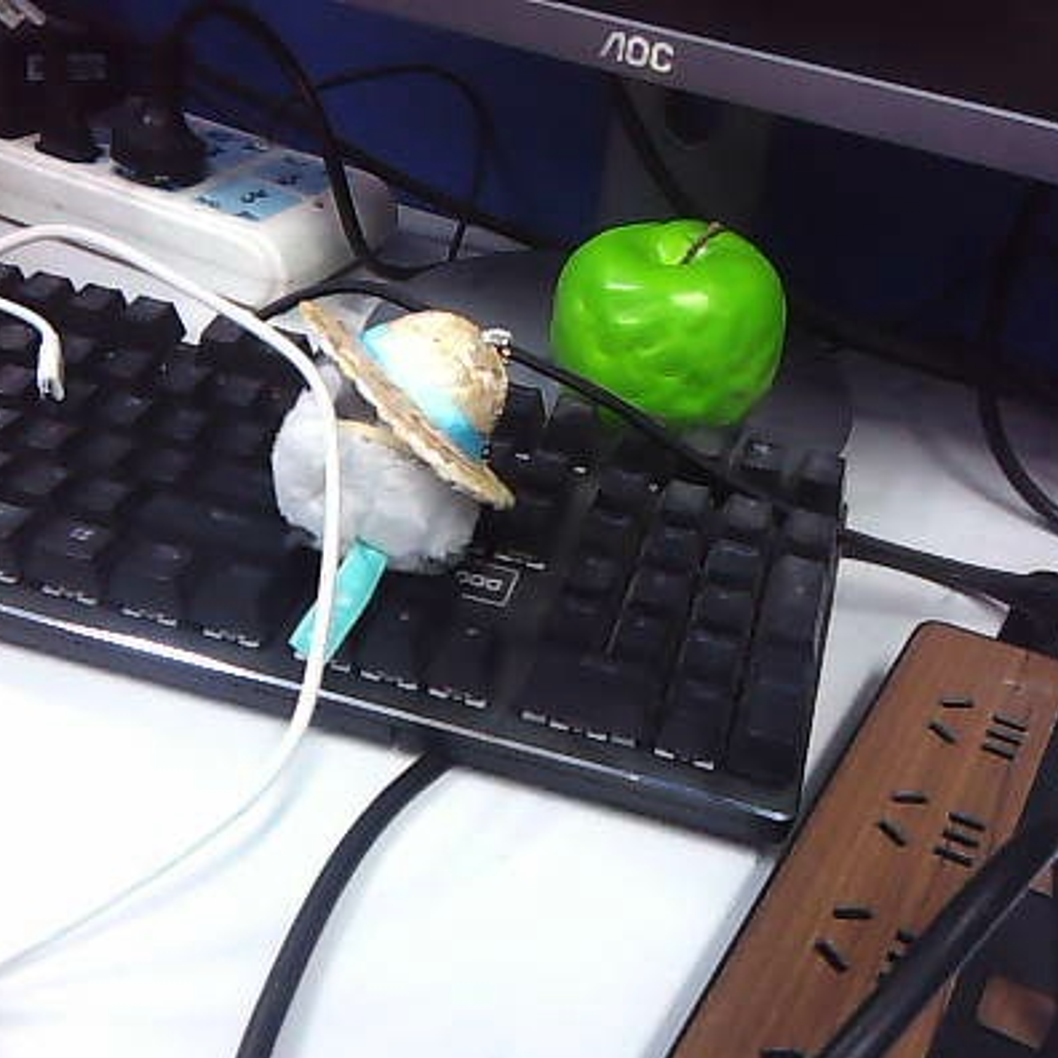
- From which side of the photo should a sideways-moving cover start so that the green apple stays visible longer than the wood-patterned power strip, right or left?
= right
- Looking at a transparency of this image from its reverse side, is the wood-patterned power strip to the right or left?
= left
- Scanning upward from the bottom edge of the image, which of the green apple or the wood-patterned power strip do you hit first?
= the wood-patterned power strip
- Ranked by vertical place in the image, with rank 1 nearest the top edge, which of the wood-patterned power strip or the straw hat has the lower-numbered rank?
= the straw hat
